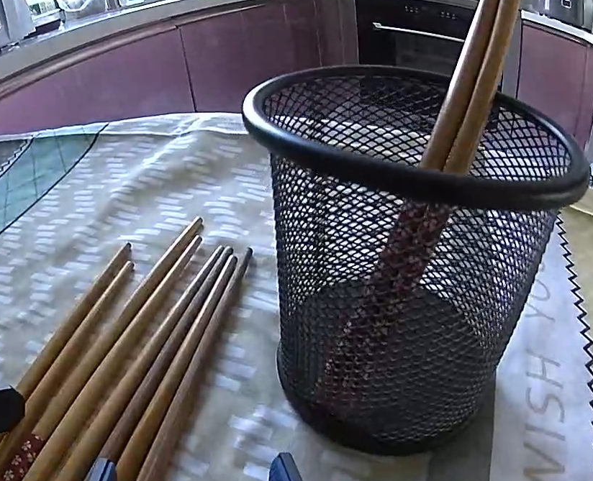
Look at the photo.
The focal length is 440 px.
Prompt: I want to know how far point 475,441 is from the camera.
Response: 13.4 cm

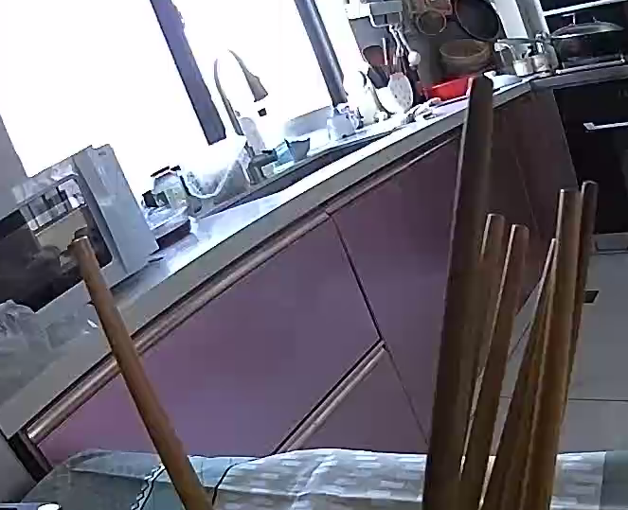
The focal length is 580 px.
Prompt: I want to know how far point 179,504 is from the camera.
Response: 41.5 cm

